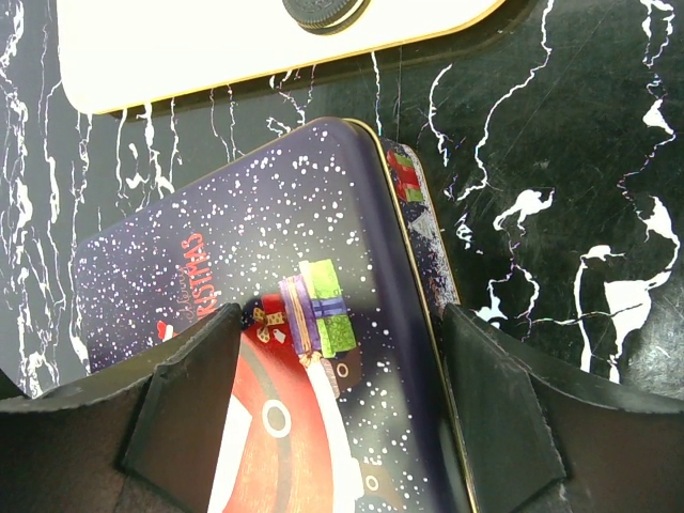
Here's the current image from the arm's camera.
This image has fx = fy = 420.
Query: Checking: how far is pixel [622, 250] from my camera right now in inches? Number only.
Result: 5.6
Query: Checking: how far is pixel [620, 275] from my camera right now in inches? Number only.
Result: 5.7
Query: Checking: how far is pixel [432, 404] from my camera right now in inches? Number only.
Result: 4.8
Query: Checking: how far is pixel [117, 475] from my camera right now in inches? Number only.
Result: 2.7
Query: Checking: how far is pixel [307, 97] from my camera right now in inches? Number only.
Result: 8.1
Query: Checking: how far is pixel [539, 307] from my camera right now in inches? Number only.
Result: 6.2
